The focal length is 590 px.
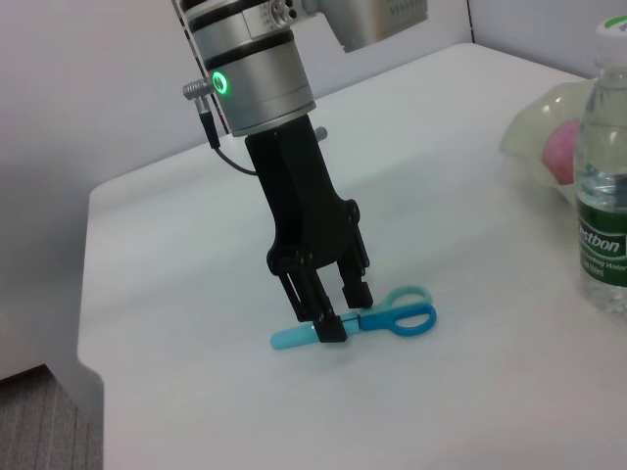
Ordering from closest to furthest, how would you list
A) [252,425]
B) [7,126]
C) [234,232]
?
[252,425] < [234,232] < [7,126]

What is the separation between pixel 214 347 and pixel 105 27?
466 millimetres

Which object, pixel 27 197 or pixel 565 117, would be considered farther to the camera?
pixel 27 197

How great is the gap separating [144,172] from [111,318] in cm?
32.7

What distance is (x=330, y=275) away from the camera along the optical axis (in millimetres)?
499

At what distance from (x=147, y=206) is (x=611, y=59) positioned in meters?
0.553

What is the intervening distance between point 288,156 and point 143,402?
21.6cm

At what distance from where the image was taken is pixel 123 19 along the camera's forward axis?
73.0 cm

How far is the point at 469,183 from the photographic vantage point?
1.829ft

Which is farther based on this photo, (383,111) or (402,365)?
(383,111)

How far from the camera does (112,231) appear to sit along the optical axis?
689 mm

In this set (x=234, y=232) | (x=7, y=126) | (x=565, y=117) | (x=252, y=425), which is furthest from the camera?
(x=7, y=126)

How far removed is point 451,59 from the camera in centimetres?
85.2

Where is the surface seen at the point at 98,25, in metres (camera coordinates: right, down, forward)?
(-0.268, -0.255, 0.724)

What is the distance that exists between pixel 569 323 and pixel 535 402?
0.068 metres

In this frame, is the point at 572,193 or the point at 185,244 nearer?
the point at 572,193

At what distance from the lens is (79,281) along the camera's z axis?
0.874 meters

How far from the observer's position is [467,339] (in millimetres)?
396

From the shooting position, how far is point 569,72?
71.2cm

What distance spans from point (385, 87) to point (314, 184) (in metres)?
0.510

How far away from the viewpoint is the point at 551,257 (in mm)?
441

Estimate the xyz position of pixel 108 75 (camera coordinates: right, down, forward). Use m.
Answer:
(-0.267, -0.203, 0.756)

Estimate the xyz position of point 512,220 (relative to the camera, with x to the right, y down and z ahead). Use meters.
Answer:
(0.159, -0.013, 0.491)
